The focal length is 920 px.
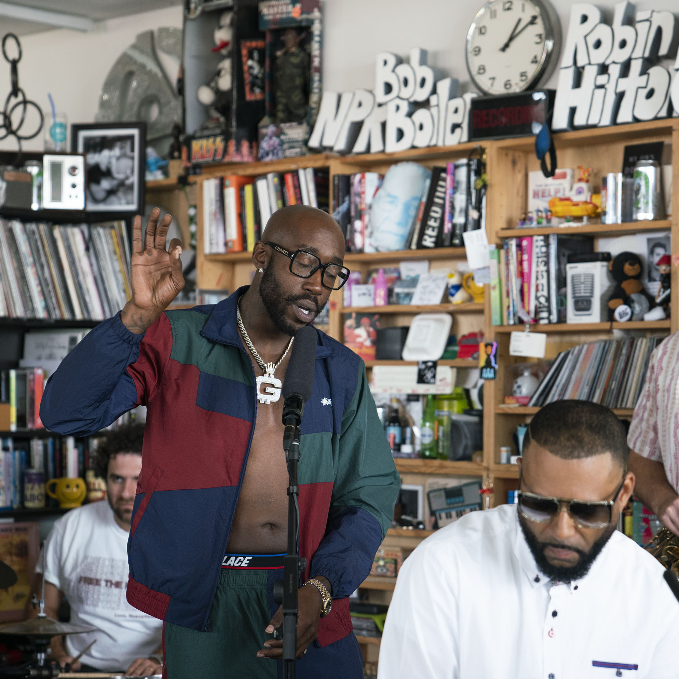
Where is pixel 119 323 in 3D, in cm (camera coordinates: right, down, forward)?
(-39, -3, 164)

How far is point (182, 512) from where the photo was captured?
183 cm

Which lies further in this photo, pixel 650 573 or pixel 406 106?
pixel 406 106

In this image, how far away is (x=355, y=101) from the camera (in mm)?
3984

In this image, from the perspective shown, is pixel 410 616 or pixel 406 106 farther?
pixel 406 106

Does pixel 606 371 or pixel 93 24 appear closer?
pixel 606 371

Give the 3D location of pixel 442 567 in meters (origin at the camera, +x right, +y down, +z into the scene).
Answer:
(0.19, 0.42, 1.69)

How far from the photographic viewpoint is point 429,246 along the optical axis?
3809 millimetres

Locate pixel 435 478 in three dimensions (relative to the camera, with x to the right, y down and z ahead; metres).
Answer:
(0.41, 0.60, 3.98)

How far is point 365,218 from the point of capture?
400 cm

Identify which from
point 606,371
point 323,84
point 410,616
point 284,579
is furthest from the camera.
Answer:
point 323,84

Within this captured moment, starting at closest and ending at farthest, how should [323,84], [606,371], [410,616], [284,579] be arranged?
1. [284,579]
2. [410,616]
3. [606,371]
4. [323,84]

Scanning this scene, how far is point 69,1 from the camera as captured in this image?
4.70 m

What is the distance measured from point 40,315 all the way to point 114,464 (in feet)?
2.98

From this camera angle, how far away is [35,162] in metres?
3.89

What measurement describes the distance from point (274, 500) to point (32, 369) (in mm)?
2241

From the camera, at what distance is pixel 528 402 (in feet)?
11.7

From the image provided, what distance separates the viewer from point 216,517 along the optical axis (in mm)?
1831

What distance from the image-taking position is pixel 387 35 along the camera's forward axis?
4.11m

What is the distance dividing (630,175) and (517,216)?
0.50m

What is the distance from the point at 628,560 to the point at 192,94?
3.39 meters

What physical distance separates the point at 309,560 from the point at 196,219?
9.55ft

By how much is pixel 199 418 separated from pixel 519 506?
26.3 inches
